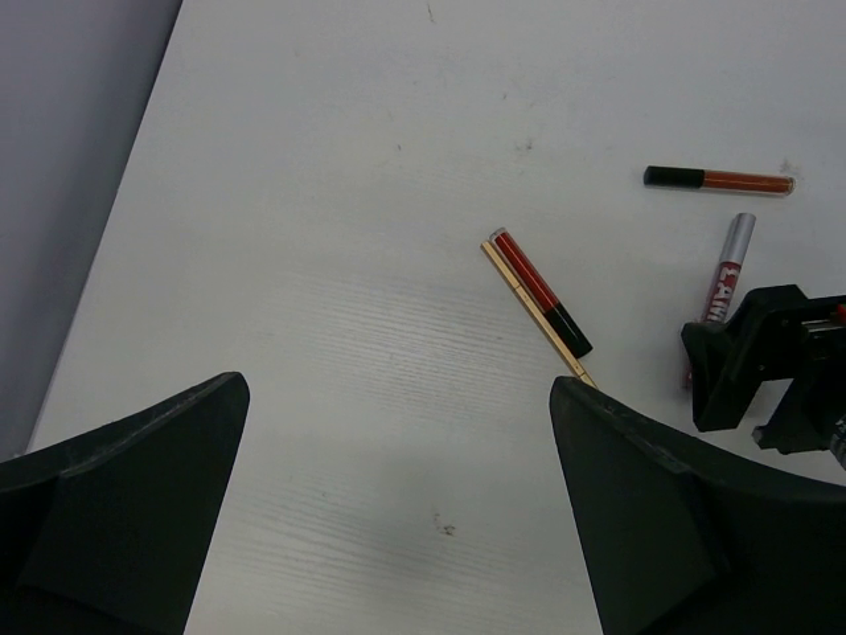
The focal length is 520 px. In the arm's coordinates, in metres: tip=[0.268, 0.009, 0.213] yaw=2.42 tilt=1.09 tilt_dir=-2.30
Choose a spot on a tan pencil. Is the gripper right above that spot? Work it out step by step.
Tan pencil: pixel (569, 357)
Where the gripper would land: (405, 412)
Gap right in the picture ~ 0.109 m
Gap up in the picture ~ 0.036 m
Picture right, in the arm's axes = (cos(yaw), sin(yaw)) = (cos(2.42), sin(2.42)) = (-0.751, 0.661)
Picture up, in the arm's axes = (-sin(yaw), cos(yaw)) = (-0.661, -0.751)
Move = gap right * picture right + gap up * picture up = 0.109 * (-0.751, 0.661) + 0.036 * (-0.661, -0.751) = (-0.106, 0.045) m
Goal = tip + move = (0.268, 0.009) + (-0.106, 0.045) = (0.162, 0.054) m
Length of the move = sqrt((-0.106)**2 + 0.045**2) = 0.115 m
Lined up (within 0.02 m)? 0.115 >= 0.02, so no
